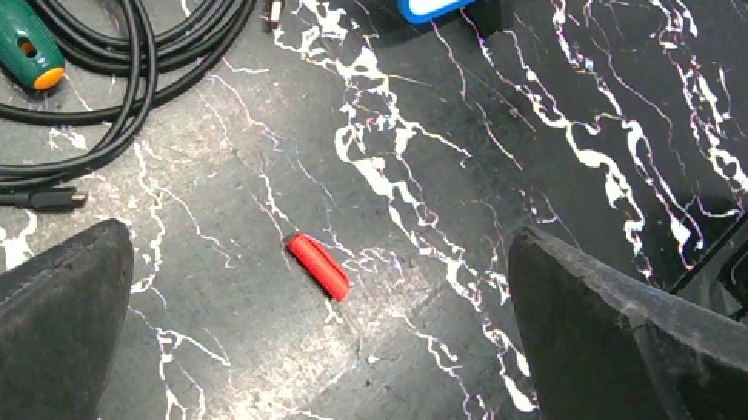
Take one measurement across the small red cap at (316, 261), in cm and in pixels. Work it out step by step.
Actual size ≈ 4.4 cm
Edges: (292, 235), (347, 293)
Size in pixels = √((347 - 292)² + (293 - 235)²) = 80 px
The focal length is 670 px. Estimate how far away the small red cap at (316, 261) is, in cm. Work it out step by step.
Distance = focal length × actual size / size in pixels = 670 × 4.4 / 80 = 36.9 cm
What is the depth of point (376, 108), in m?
0.408
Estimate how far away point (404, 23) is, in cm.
42.8
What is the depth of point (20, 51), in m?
0.319
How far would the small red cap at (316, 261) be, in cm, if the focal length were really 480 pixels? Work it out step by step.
Distance = focal length × actual size / size in pixels = 480 × 4.4 / 80 = 26.4 cm
